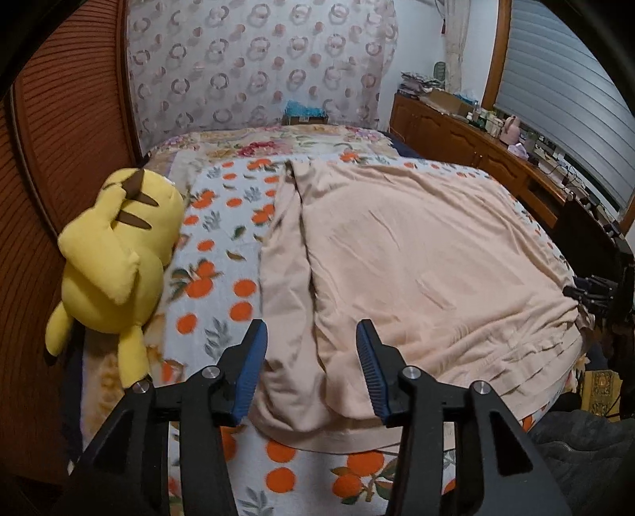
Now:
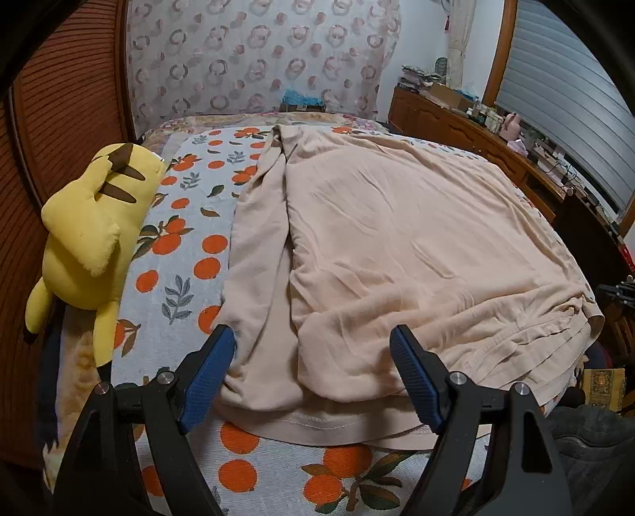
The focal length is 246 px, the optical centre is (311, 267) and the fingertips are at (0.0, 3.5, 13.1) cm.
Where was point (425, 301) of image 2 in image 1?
[426, 333]
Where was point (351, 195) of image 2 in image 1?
[362, 235]
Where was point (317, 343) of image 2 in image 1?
[340, 377]
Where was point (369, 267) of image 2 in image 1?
[380, 308]
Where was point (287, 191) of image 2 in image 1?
[305, 236]
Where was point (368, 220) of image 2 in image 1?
[378, 261]
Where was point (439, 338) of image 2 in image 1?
[437, 367]
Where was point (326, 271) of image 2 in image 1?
[345, 314]
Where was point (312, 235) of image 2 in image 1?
[331, 280]
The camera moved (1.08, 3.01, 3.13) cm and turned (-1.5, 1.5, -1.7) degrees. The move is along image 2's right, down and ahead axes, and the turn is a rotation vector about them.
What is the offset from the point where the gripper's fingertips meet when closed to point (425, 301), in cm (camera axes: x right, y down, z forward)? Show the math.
In image 1: (426, 333)
Lens distortion: too large to triangulate
Estimated depth ~ 15.9 cm
Right of the camera ~ 8.0 cm
Down from the camera ~ 2.4 cm
Offset = (right, down, depth) - fingertips = (8.0, 2.4, 15.9) - (0.0, 3.5, 13.1) = (8.0, -1.1, 2.8) cm
Would the fingertips close on that exact spot? no
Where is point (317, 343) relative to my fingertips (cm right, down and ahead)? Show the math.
In image 1: (340, 377)
Lens distortion: too large to triangulate
Estimated depth ~ 12.6 cm
Right of the camera = (x - centre x) * depth / focal length = (317 - 311) * 12.6 / 246 = 0.3 cm
Down from the camera = (y - centre y) * depth / focal length = (343 - 267) * 12.6 / 246 = 3.9 cm
Offset = (right, down, depth) - fingertips = (0.3, 3.9, 12.6) - (0.0, 3.5, 13.1) = (0.3, 0.4, -0.5) cm
Would the fingertips close on that exact spot? yes
